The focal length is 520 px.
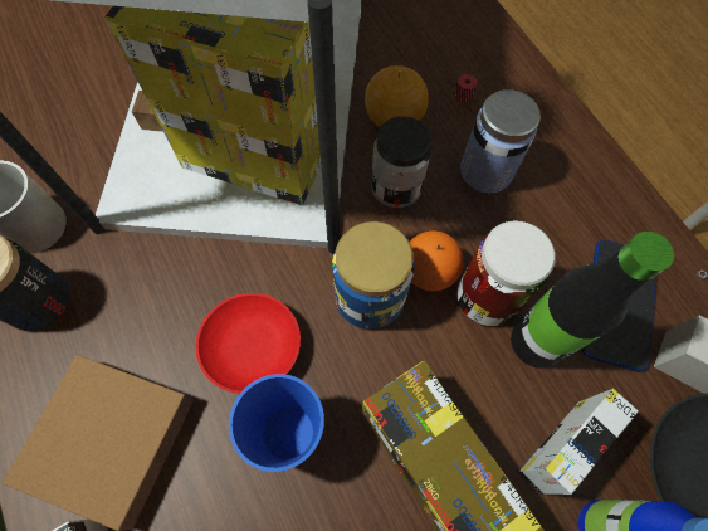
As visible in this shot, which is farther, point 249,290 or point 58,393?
point 249,290

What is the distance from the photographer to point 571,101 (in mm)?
698

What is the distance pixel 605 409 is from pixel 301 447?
289mm

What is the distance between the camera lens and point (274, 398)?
0.494m

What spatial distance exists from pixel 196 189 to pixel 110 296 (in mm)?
155

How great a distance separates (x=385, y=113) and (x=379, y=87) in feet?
0.102

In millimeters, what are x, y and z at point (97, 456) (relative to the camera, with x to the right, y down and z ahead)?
(-237, 176, 478)

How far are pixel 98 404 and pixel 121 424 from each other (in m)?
0.031

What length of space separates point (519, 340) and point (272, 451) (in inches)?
10.89

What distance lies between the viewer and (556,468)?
0.435 m

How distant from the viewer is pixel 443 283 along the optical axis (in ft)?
1.788

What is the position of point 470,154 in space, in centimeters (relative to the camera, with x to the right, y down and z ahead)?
(13.5, -12.8, 59.7)

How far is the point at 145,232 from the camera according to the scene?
0.609 meters

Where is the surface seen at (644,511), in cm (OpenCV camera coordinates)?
(22.5, 19.1, 39.0)

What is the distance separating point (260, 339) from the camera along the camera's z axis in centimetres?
55.6

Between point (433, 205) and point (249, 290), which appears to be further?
point (433, 205)

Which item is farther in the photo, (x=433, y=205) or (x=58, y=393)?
(x=433, y=205)

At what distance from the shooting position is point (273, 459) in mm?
478

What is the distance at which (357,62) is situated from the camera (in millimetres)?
720

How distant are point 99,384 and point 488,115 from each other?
0.476m

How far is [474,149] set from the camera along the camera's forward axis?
1.915 ft
